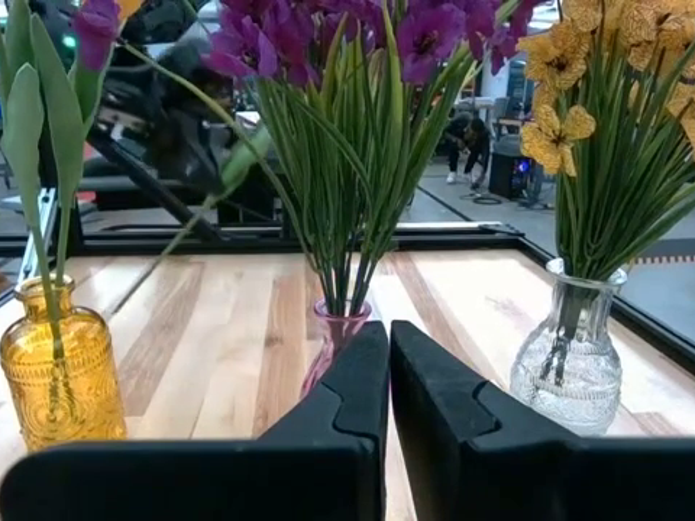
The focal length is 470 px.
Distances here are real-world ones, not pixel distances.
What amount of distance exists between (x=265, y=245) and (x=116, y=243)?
247mm

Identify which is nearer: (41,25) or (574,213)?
(41,25)

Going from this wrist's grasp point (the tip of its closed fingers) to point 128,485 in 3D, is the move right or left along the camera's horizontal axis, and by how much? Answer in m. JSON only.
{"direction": "left", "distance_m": 0.025}

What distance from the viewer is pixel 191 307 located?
1.860ft

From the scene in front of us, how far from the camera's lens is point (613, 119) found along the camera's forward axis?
0.27m

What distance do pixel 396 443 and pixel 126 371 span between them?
259 millimetres

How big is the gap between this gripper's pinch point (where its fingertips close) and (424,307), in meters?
0.48

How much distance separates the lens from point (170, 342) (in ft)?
1.59

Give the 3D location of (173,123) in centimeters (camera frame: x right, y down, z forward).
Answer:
(-15.8, -12.3, 42.1)

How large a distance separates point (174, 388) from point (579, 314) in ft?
1.09

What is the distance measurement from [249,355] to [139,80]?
0.27 m

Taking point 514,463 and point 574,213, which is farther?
point 574,213

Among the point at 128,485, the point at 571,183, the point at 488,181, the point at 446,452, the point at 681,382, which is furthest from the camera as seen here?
the point at 488,181

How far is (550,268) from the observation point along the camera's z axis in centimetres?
32.7

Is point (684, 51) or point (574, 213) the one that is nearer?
point (684, 51)

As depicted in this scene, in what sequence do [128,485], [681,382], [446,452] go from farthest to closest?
[681,382]
[446,452]
[128,485]

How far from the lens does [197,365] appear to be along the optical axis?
44.7 centimetres

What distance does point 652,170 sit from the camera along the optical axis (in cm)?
27.0

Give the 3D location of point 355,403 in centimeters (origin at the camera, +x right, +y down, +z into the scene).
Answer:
(0.1, 2.0, 6.6)

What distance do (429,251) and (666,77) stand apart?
561 mm

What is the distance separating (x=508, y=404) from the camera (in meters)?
0.07

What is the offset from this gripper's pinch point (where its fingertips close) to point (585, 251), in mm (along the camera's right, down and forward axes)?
(145, -25, 195)

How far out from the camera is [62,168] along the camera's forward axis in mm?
261

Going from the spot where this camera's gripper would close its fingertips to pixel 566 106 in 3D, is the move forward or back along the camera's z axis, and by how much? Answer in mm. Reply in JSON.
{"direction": "forward", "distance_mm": 157}

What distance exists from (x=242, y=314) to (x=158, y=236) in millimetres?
345

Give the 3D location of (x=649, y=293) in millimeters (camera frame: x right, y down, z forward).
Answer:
(1872, 203, 2913)

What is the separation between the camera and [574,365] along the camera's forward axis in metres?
0.33
